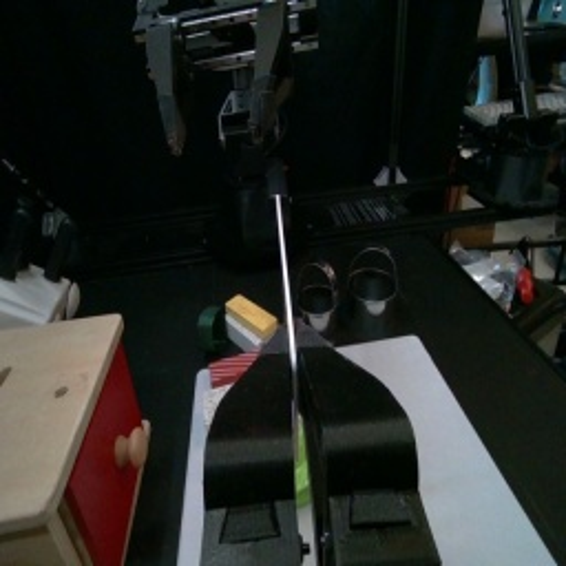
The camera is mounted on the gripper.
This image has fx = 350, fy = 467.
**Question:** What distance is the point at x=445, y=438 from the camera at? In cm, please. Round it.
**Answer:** Around 35 cm.

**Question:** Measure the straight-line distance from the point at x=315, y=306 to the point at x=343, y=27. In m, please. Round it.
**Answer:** Straight line: 0.47 m.

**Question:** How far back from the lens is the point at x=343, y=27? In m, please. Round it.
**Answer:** 0.71 m, roughly.

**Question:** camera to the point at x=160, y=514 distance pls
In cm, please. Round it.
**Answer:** Its depth is about 31 cm.

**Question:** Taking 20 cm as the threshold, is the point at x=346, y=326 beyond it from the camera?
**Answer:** yep

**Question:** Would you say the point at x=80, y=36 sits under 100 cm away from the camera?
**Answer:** yep

